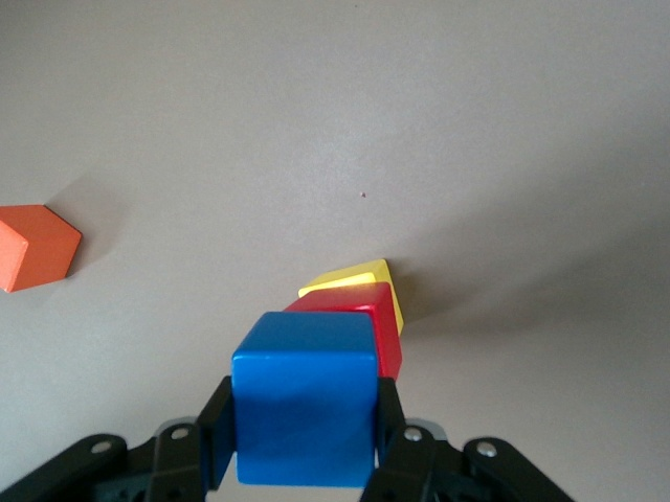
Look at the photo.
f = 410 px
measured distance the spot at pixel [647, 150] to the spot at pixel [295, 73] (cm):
22
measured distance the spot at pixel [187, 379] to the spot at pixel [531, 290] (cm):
28
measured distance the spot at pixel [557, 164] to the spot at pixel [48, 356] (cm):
45
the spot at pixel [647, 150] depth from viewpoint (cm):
23
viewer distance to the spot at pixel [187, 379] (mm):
340
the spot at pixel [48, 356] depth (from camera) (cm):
38
